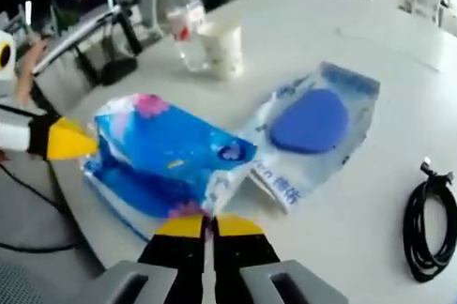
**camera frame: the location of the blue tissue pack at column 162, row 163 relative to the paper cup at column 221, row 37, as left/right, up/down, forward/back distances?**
Left by 0.057 m, down by 0.147 m, back by 0.097 m.

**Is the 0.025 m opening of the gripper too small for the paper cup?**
Yep.

